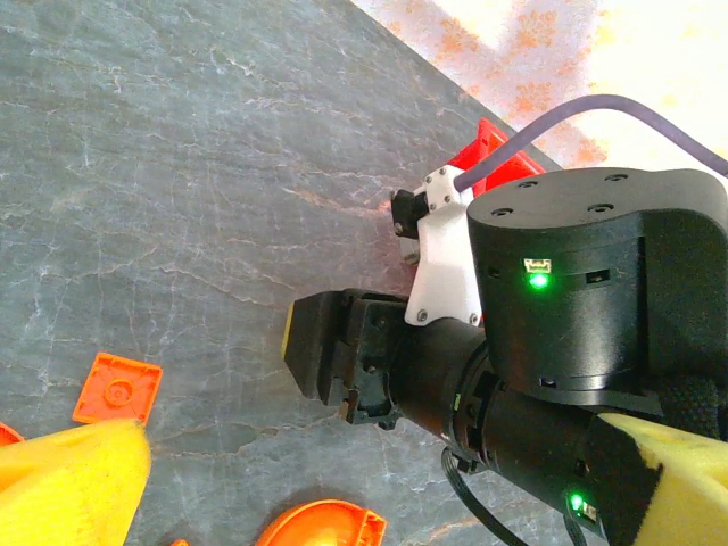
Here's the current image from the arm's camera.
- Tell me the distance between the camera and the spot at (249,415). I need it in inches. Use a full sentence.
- The distance between the lens and the spot at (249,415) is 10.3 inches.
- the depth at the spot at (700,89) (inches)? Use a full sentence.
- As far as I can tell, the spot at (700,89) is 23.2 inches from the camera.
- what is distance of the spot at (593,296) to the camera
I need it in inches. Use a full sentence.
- The camera's distance to the spot at (593,296) comes out to 4.7 inches.
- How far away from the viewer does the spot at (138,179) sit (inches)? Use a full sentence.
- The camera sees the spot at (138,179) at a depth of 11.0 inches.
